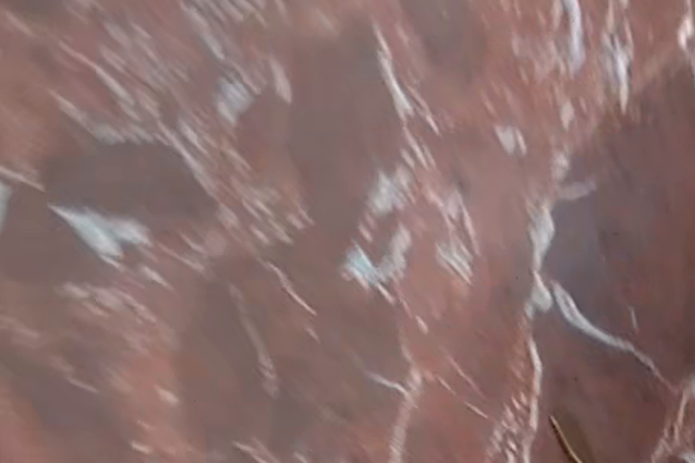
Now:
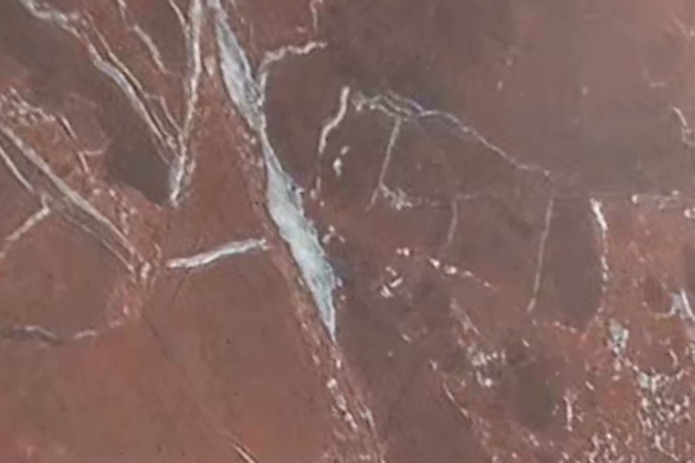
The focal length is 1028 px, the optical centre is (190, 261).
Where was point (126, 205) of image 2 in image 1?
out of view
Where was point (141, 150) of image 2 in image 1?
out of view
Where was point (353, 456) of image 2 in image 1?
out of view
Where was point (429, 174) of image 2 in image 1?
out of view
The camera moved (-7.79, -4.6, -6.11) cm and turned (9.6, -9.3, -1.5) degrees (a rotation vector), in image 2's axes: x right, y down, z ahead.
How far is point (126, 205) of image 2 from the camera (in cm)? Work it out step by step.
In image 1: out of view, so can't triangulate
Depth by eye ≈ 19.9 cm
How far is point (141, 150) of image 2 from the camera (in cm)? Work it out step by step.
In image 1: out of view, so can't triangulate
Depth by eye ≈ 20.0 cm
